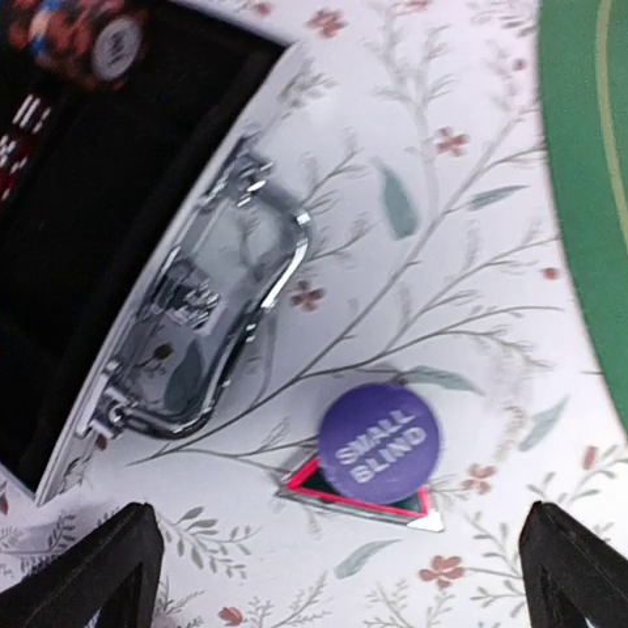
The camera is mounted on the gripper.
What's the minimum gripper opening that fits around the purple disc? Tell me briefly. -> Somewhere near 4.4 cm.
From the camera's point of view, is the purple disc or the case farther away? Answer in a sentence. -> The purple disc is the farther one.
